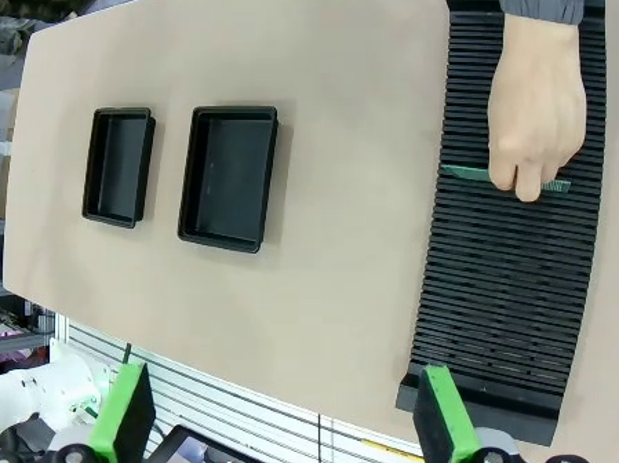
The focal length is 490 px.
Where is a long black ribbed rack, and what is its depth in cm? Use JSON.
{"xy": [508, 261], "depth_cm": 47.2}
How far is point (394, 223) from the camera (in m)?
0.560
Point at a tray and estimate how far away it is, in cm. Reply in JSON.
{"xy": [232, 141], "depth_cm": 67.8}
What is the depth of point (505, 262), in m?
0.474
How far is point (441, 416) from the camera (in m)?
0.110
